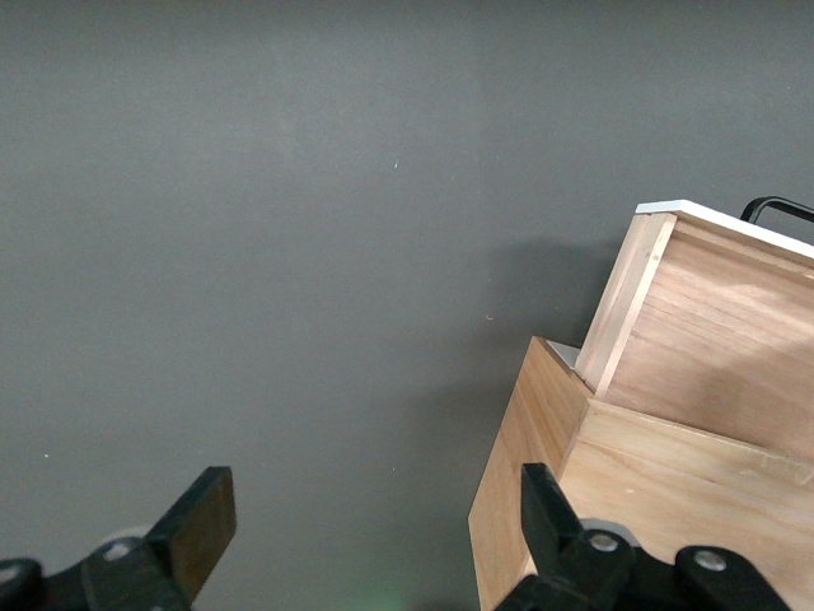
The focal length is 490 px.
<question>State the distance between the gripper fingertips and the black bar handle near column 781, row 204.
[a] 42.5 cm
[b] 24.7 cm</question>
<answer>a</answer>
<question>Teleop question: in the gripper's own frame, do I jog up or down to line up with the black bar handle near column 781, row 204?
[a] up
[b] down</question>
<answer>a</answer>
